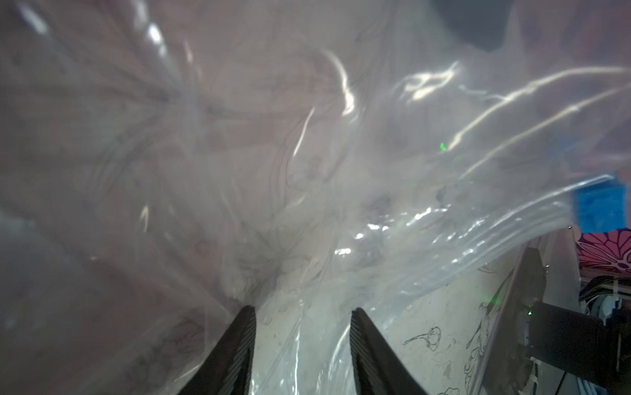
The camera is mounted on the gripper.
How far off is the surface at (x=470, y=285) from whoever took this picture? Depth: 25 cm.
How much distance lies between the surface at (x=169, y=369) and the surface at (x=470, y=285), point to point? About 27 cm, straight-line.
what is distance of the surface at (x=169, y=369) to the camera I'd estimate 9 cm.
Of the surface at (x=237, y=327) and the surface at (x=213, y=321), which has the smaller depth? The surface at (x=237, y=327), it seems.
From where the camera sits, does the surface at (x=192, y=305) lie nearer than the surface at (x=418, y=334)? yes
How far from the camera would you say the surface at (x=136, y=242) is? Its depth is about 9 cm.
